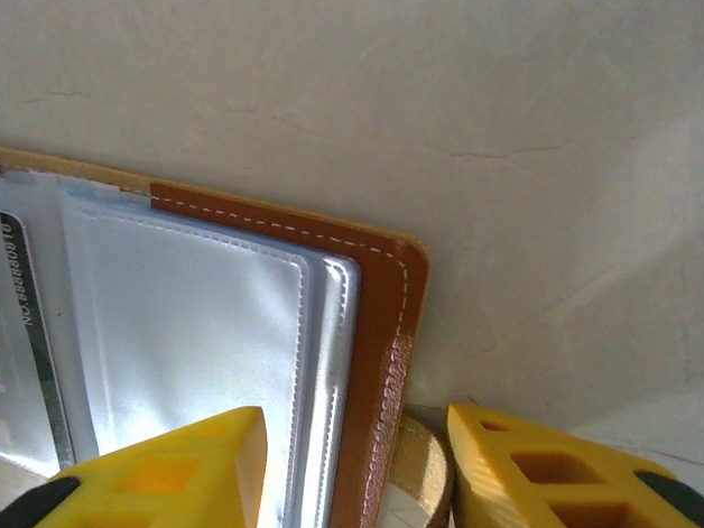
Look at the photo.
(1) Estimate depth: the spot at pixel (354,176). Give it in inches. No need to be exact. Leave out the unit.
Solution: 3
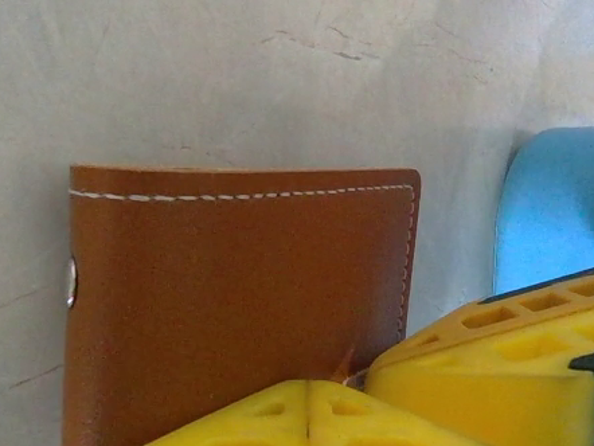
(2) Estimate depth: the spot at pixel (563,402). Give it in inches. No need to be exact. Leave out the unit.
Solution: 3
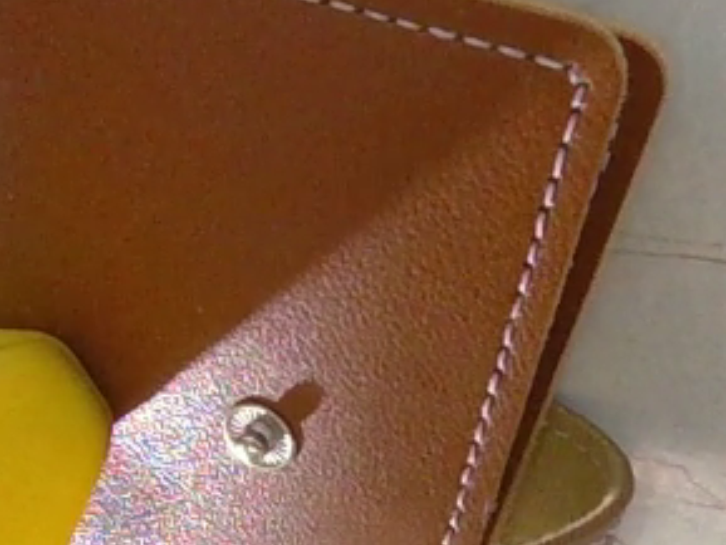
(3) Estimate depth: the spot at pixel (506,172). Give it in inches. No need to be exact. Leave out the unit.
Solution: 3
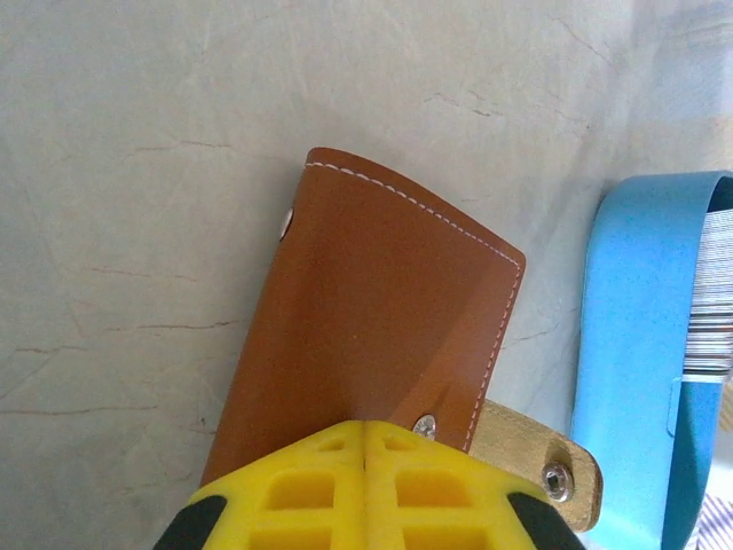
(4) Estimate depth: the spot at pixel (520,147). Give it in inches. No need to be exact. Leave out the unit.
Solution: 6
